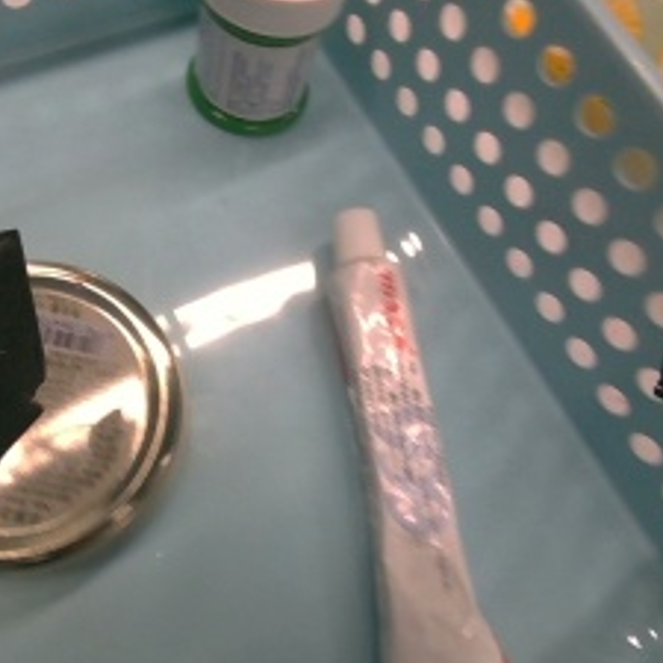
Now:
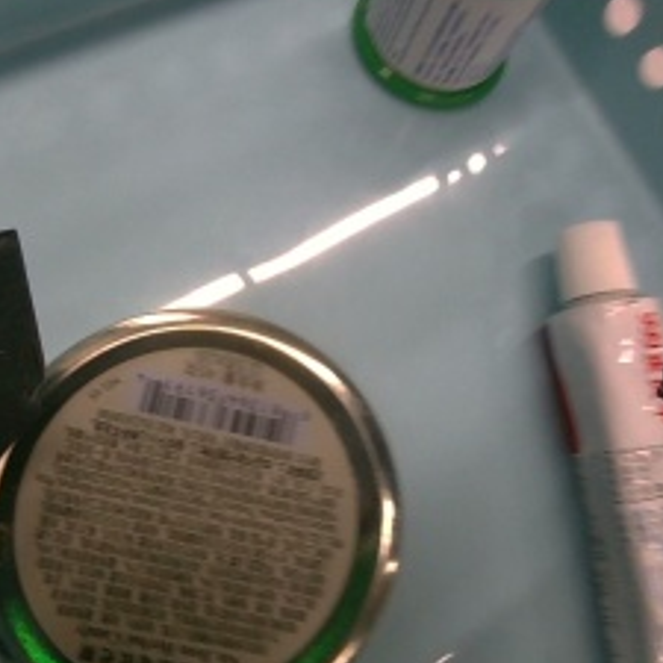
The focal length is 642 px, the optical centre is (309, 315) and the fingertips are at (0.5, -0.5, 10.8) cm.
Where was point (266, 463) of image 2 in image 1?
[79, 367]
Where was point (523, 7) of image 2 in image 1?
[287, 56]
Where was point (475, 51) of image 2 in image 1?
[264, 89]
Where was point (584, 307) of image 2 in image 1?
[346, 268]
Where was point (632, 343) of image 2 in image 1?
[375, 292]
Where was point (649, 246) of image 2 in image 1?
[420, 234]
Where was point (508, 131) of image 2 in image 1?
[308, 151]
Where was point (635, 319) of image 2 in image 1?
[378, 276]
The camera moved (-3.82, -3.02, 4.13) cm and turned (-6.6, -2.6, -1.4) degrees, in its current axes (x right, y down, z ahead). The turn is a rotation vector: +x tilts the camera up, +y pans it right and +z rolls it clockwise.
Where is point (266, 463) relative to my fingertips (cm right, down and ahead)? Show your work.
Same point in image 1: (79, 367)
Lens distortion: small
Without the rotation = (79, 367) rotated by (6.6, 2.6, 1.4) degrees = (112, 288)
Shift in y = 288 - 463 = -175 px
Pixels from centre = 288 - 315 = -27 px
Depth = (focal length * move down - pixels from centre * move ahead) / shift = (642 * (-3.02) - (-27) * 4.13) / (-175) = (-1938.84 - (-111.51)) / (-175) = -1827.33 / (-175) = 10.4 cm
Right of the camera = (x - centre x) * depth / focal length = (266 - 309) * 10.4 / 642 = -0.7 cm
Down from the camera = (y - centre y) * depth / focal length = (463 - 315) * 10.4 / 642 = 2.4 cm
Offset = (right, down, depth) - fingertips = (-0.7, 2.4, 10.4) - (0.5, -0.5, 10.8) = (-1.2, 2.9, -0.4) cm
Between the fingers? no
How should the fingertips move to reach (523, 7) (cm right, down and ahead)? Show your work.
Same point in image 1: (287, 56)
Lens distortion: small
Without the rotation = (287, 56) rotated by (6.6, 2.6, 1.4) degrees = (323, -35)
Shift in x = 323 - 523 = -200 px
Pixels from centre = 323 - 309 = 14 px
Depth = (focal length * move right - pixels from centre * move ahead) / shift = (642 * (-3.82) - 14 * 4.13) / (-200) = (-2452.44 - 57.82) / (-200) = -2510.26 / (-200) = 12.6 cm
Right of the camera = (x - centre x) * depth / focal length = (523 - 309) * 12.6 / 642 = 4.2 cm
Down from the camera = (y - centre y) * depth / focal length = (7 - 315) * 12.6 / 642 = -6.0 cm
Offset = (right, down, depth) - fingertips = (4.2, -6.0, 12.6) - (0.5, -0.5, 10.8) = (3.7, -5.5, 1.8) cm
Between the fingers? no
